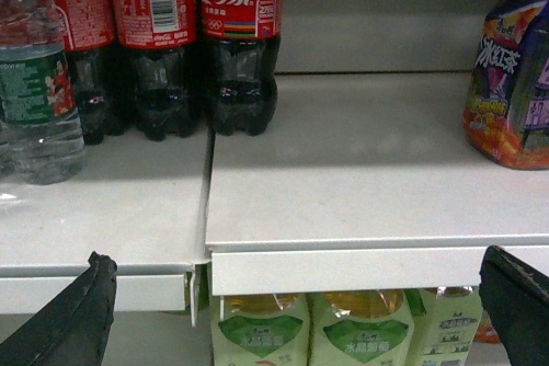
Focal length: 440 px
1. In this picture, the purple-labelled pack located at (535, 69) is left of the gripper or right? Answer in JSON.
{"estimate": "right"}
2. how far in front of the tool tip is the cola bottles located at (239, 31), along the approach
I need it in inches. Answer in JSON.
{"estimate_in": 13.0}
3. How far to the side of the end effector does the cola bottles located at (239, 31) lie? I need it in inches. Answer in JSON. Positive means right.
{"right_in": -1.0}
